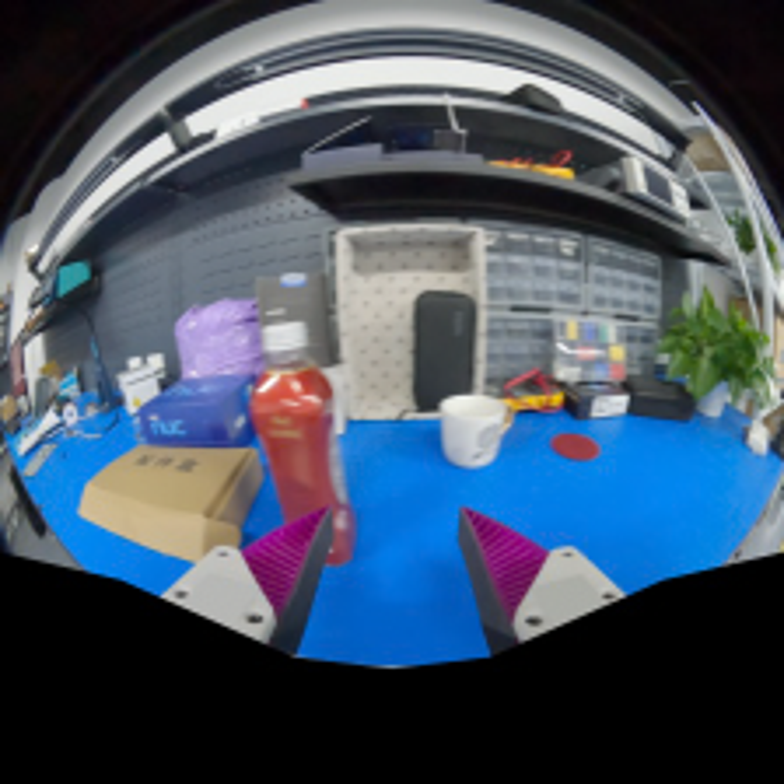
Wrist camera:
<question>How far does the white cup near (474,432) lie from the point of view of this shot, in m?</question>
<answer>around 0.385 m</answer>
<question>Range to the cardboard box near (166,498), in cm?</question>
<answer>around 25.0 cm</answer>
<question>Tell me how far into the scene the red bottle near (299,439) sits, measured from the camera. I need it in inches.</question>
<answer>around 8.6 in</answer>
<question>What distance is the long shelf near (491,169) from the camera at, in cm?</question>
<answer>around 40.9 cm</answer>
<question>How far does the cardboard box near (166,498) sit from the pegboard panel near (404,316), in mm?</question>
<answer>around 505 mm</answer>
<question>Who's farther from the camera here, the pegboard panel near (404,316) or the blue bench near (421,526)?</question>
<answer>the pegboard panel</answer>
